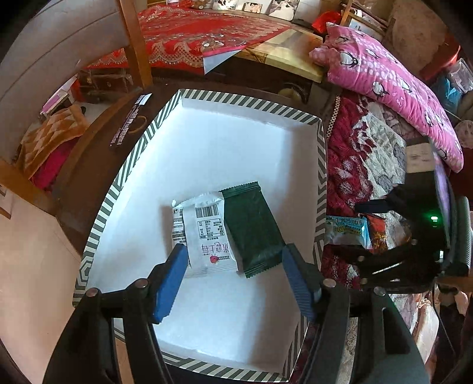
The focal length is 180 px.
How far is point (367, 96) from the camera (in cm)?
31.6
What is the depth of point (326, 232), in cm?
21.0
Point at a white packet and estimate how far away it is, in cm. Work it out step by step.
Location: (202, 231)
Opposite edges: (193, 197), (209, 272)
Size in the image = √((209 - 193)² + (272 - 197)²) = 77 px
Real size ≈ 7.7 cm
Depth = focal length × real size / size in the image = 180 × 7.7 / 77 = 18.0 cm
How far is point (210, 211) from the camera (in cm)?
17.7
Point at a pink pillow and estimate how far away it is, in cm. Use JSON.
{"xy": [360, 66], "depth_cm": 27.5}
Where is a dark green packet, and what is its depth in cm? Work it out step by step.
Location: (250, 221)
Opposite edges: (237, 185), (268, 268)
Size in the image = √((268 - 237)² + (268 - 185)²) = 89 px
Real size ≈ 9.6 cm
Depth = focal length × real size / size in the image = 180 × 9.6 / 89 = 19.4 cm
